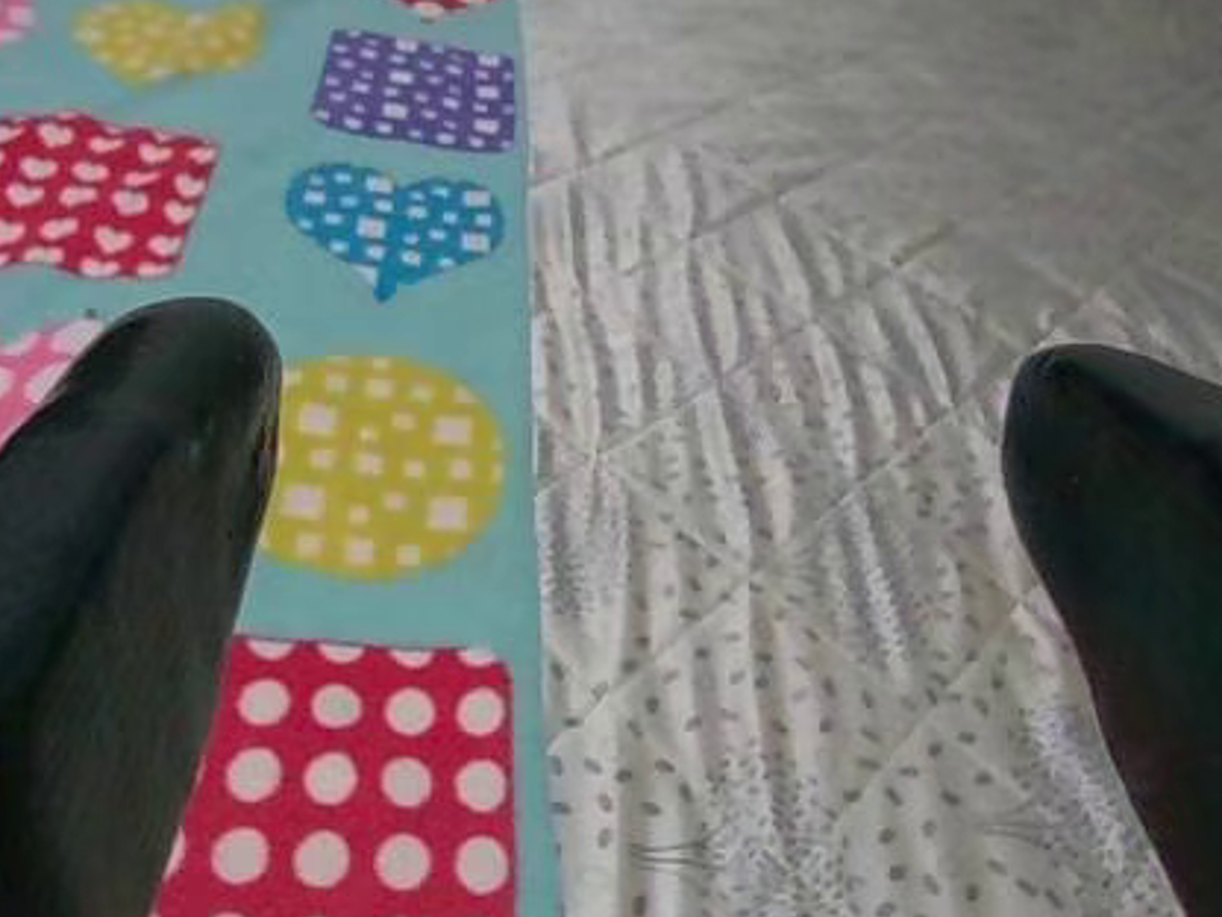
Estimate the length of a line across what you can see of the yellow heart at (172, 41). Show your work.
Real span ≈ 11.1 cm
Opposite edges: (77, 41), (259, 41)
Apparent span = 259 - 77 = 182 px
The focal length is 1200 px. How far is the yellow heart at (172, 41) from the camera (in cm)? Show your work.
Distance from the camera = focal length · real span / apparent span = 1200 · 11.1 / 182 = 73.2 cm
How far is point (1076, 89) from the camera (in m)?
1.027
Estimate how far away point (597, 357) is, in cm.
62.2
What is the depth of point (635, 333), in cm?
64.4
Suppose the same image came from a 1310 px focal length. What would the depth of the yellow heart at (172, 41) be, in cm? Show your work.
Distance from the camera = focal length · real span / apparent span = 1310 · 11.1 / 182 = 79.9 cm
